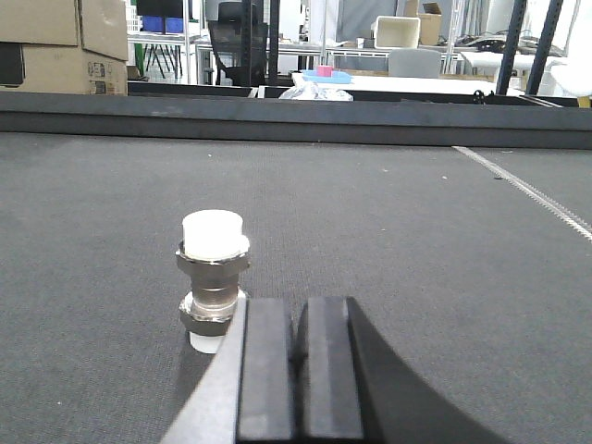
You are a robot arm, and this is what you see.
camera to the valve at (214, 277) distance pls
0.307 metres
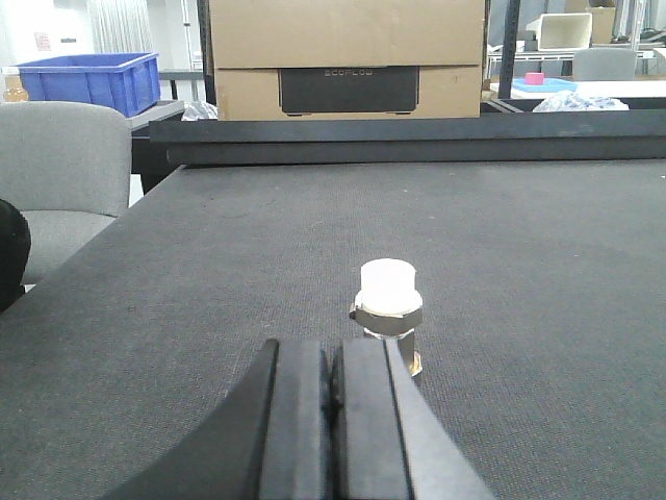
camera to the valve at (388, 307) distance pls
0.302 metres
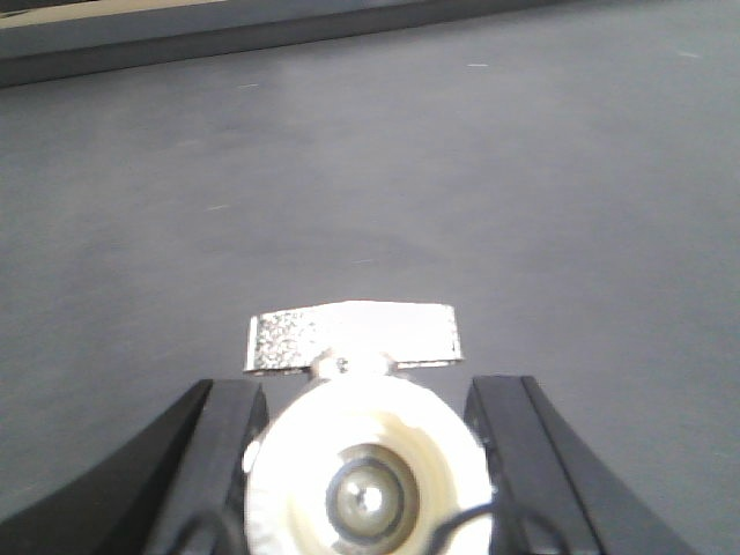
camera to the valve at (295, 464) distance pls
0.104 metres
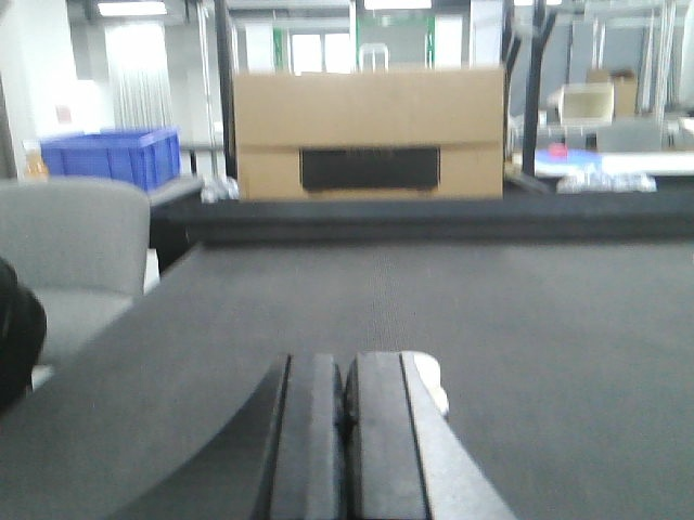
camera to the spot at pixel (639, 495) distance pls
0.322 metres
